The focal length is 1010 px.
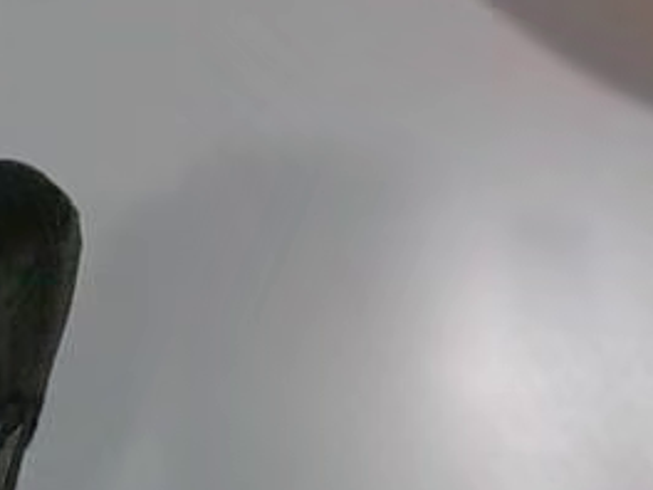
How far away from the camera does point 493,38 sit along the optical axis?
9.45 inches

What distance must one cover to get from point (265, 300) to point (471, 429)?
4.6 cm

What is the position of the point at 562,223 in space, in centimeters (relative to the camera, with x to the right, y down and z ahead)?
(4.8, -0.5, 20.7)

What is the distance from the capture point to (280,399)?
185mm

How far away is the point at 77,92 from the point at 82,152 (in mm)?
19

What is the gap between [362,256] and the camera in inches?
7.99

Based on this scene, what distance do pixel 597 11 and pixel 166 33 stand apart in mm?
107

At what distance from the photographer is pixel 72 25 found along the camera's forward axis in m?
0.245

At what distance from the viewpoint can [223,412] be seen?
0.602 feet

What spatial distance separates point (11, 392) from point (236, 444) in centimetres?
9.8

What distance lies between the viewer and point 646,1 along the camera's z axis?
24.7 centimetres

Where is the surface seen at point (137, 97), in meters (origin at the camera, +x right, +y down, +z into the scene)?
(-0.044, -0.034, 0.230)

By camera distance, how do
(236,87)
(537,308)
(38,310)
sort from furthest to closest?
(236,87) → (537,308) → (38,310)

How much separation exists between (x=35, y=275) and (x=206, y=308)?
106 millimetres

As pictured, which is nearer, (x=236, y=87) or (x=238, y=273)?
(x=238, y=273)

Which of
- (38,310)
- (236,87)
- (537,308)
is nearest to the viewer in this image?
(38,310)

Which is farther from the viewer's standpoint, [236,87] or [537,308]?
[236,87]

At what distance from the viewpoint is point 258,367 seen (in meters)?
0.189

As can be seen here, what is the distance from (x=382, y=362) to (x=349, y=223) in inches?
1.27

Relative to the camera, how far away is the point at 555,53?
0.775 feet

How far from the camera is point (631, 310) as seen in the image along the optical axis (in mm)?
194

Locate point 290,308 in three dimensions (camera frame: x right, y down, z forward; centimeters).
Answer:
(-0.7, 1.2, 19.6)
